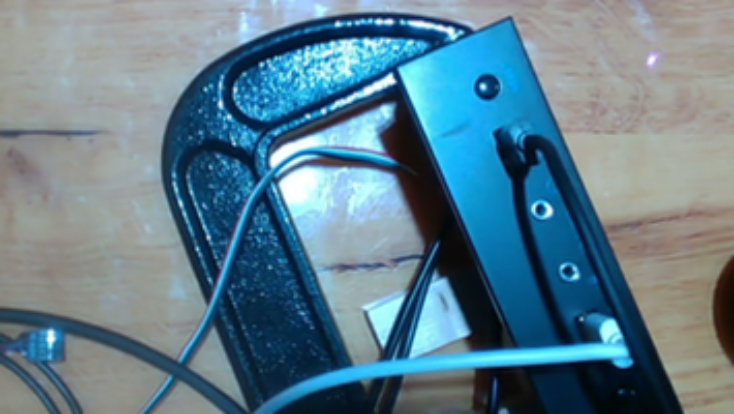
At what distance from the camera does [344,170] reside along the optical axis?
39.3 cm

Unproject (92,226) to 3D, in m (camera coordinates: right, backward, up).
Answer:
(-0.115, -0.383, -0.008)

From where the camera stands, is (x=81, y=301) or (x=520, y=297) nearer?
(x=520, y=297)

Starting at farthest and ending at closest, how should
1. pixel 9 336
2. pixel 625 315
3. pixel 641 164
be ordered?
pixel 641 164
pixel 9 336
pixel 625 315

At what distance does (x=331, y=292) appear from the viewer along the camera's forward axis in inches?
15.38

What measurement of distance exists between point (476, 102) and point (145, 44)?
5.91 inches

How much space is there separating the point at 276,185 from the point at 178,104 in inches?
2.05

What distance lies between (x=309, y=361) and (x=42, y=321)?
0.111 metres

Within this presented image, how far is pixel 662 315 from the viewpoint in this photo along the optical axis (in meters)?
0.400

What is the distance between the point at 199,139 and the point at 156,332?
0.270ft

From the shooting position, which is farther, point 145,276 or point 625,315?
point 145,276

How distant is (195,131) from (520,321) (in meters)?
0.153

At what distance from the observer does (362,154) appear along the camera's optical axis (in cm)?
38.9

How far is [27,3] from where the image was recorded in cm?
38.6

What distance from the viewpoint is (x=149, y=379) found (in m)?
0.382

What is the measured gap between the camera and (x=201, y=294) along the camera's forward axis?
38.5 cm

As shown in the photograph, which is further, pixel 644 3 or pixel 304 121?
pixel 644 3

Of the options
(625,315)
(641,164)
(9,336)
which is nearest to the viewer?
(625,315)

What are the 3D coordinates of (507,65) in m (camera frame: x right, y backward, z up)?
(0.047, -0.322, 0.048)

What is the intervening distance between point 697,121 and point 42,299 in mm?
283

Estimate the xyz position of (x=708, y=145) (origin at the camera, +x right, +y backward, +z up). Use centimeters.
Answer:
(14.1, -40.7, 2.5)

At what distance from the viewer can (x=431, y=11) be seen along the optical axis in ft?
1.313

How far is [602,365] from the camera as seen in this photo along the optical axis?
0.314 meters
